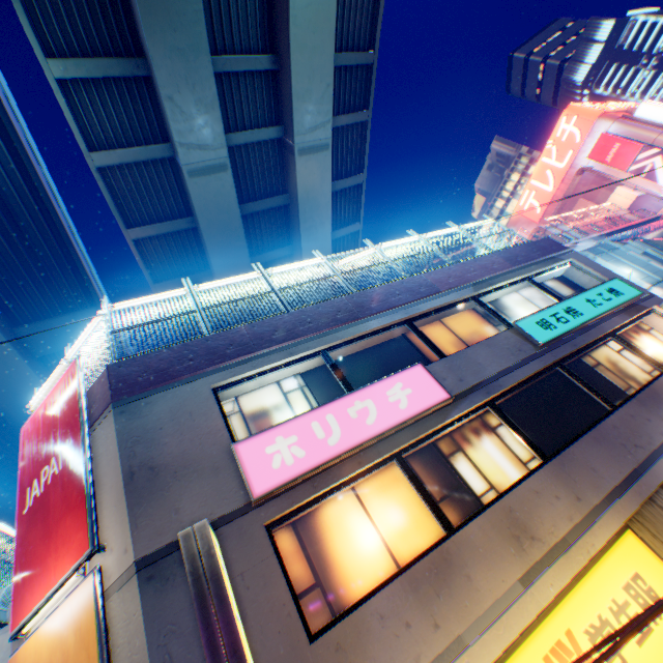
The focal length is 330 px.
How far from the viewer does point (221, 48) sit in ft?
45.3

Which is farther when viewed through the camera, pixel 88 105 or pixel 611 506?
pixel 88 105

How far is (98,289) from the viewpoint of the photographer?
63.9 feet

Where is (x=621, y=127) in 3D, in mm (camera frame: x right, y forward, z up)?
(30871, 35344, 21703)

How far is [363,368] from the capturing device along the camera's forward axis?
28.5 feet

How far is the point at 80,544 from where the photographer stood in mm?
5328

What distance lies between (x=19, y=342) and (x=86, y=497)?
17672 mm

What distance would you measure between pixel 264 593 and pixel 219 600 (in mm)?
1026

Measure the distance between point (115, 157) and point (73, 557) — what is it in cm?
1518

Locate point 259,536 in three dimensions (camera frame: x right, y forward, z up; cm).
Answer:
(-113, 521, -321)

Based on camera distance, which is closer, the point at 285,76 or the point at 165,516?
the point at 165,516

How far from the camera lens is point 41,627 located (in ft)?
17.2

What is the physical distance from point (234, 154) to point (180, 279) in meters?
7.57

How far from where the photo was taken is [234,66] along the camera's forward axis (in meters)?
14.1

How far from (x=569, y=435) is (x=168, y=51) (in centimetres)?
1748

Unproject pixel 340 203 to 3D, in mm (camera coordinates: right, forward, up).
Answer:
(588, 22125, 8539)

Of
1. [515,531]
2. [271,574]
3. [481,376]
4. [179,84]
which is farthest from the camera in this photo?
[179,84]

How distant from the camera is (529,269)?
11828mm

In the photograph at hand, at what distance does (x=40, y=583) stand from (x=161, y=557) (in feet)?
8.84

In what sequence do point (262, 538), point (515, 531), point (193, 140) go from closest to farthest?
point (262, 538) < point (515, 531) < point (193, 140)

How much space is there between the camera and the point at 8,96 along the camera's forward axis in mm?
13414

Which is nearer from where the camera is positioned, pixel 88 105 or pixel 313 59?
pixel 88 105

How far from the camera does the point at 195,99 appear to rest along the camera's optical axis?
1321 centimetres
